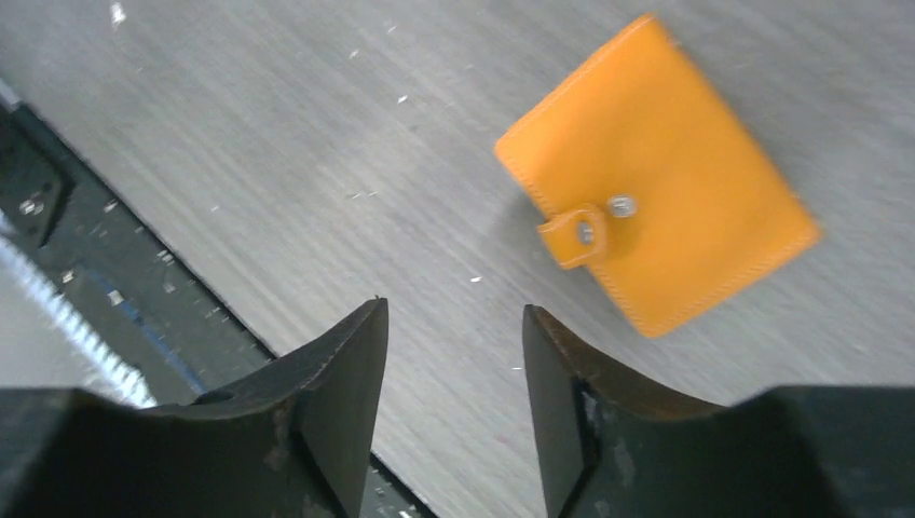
**Question:** Teleop here, how wide is the orange-tan bifold card holder so I can set the jaws? Tell me briefly.
**Answer:** Maybe 84 mm.

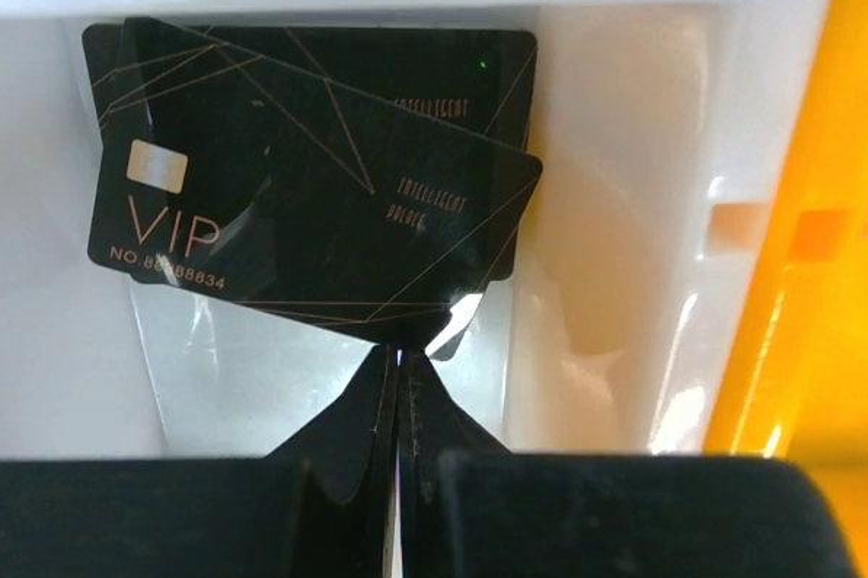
**Question:** Teleop here, how wide is the dark card at x=300, y=201 so I can set the jaws? Tell me briefly.
**Answer:** Maybe 53 mm.

